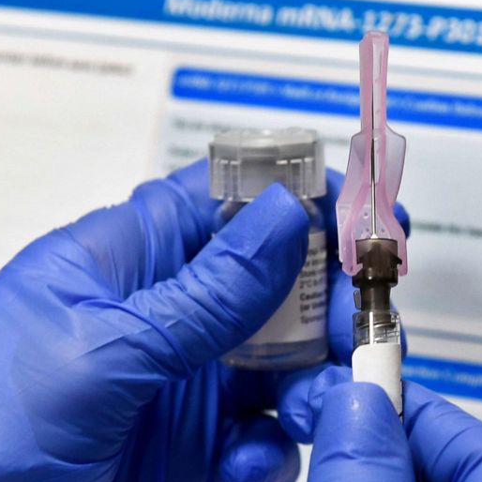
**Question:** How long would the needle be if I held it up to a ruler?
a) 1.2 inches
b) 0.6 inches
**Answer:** a) 1.2 inches

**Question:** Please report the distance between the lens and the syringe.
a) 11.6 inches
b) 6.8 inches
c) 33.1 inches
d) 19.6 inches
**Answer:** a) 11.6 inches

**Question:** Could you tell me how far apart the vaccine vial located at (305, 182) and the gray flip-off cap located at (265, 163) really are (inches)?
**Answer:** 0.4 inches

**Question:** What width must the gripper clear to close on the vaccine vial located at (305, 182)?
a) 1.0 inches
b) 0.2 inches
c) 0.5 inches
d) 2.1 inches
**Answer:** a) 1.0 inches

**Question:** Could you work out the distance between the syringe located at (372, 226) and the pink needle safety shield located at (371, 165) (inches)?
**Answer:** 0.5 inches

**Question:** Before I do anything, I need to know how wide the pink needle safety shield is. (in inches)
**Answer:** 0.5 inches

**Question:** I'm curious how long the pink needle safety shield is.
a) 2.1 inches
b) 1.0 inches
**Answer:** a) 2.1 inches

